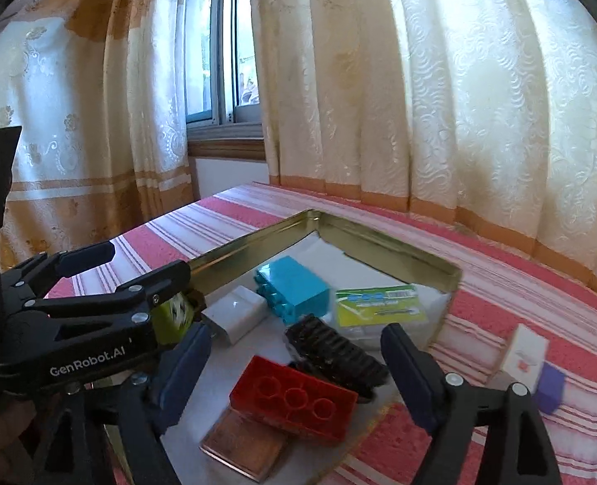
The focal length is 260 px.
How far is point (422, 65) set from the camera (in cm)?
27.6

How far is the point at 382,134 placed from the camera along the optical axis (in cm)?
39.2

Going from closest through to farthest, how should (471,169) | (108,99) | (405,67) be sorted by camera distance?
(405,67)
(471,169)
(108,99)

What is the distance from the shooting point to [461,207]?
0.374 m

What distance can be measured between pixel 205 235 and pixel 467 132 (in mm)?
462

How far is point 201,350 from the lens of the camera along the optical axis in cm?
9.7

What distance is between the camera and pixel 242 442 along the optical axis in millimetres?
106

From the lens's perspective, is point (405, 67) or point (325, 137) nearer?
point (405, 67)

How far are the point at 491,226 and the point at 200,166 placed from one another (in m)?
0.895

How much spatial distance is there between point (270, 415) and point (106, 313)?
91mm

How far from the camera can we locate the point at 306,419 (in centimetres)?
10.3

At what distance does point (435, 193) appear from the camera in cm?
37.8

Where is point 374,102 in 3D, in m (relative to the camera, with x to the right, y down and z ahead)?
(0.126, -0.235, 0.367)

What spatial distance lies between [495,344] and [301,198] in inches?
16.83

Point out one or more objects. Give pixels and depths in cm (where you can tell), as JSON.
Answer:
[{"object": "copper plate", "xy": [242, 444], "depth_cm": 10.5}, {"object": "red brick", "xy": [292, 403], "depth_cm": 10.8}, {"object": "white box", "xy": [525, 353]}, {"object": "purple block", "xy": [551, 386]}]

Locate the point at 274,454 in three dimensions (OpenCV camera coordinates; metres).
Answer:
(-0.013, 0.113, 0.102)

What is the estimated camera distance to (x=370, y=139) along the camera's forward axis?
1.344ft

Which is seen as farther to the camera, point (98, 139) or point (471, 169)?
point (98, 139)
